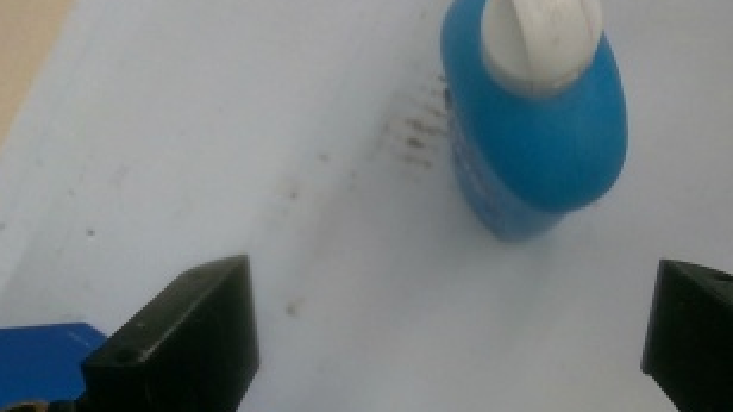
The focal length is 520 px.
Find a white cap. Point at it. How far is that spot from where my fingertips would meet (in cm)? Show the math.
Where the fingertips would meet: pixel (444, 303), depth: about 11.4 cm
White cap: pixel (541, 25), depth: about 13.2 cm
Ahead = object depth - fingertip depth = 13.2 - 11.4 = 1.8 cm
Right of the fingertips: about 2.7 cm
Down from the fingertips: about -7.0 cm
Total distance = sqrt(ahead^2 + right^2 + down^2) = sqrt(1.8^2 + 2.7^2 + (-7.0)^2) = 7.7 cm
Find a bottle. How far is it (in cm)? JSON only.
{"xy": [539, 115], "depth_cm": 15.4}
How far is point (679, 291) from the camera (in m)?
0.093
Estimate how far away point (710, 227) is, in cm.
31.0
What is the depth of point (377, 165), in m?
0.334
